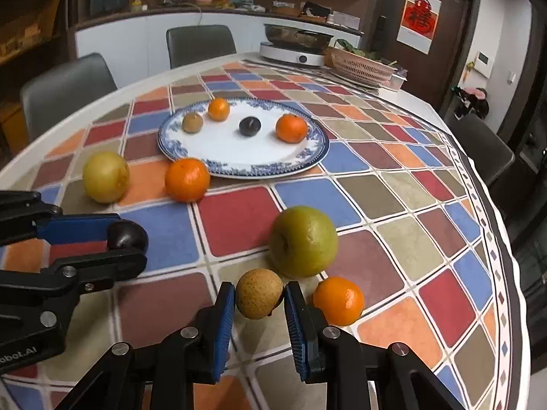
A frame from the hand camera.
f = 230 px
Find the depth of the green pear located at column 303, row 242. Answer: 5.4 inches
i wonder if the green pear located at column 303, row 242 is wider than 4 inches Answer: no
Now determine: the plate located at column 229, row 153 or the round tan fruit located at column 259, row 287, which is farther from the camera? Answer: the plate
